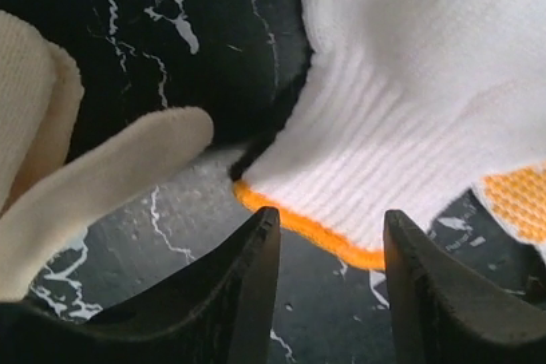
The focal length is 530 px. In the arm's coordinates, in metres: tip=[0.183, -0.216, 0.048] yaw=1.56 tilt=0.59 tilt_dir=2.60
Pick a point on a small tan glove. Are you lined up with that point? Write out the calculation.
Small tan glove: pixel (0, 206)
Going straight down, the gripper lands at: (306, 183)
Error right in the image ≈ -0.087 m
Error up in the image ≈ 0.007 m (measured parallel to the ground, though from here the point appears below the landing spot)
Image right, in the arm's axes = (cos(yaw), sin(yaw)) = (cos(1.56), sin(1.56)) = (0.011, 1.000)
Image up, in the arm's axes = (-sin(yaw), cos(yaw)) = (-1.000, 0.011)
Move = error right × image right + error up × image up = -0.087 × (0.011, 1.000) + 0.007 × (-1.000, 0.011) = (-0.008, -0.087) m
Goal = tip + move = (0.183, -0.216) + (-0.008, -0.087) = (0.175, -0.303) m
Distance to move = √((-0.008)² + (-0.087)²) = 0.087 m
Lined up (within 0.02 m)? 0.087 ≥ 0.02, so no
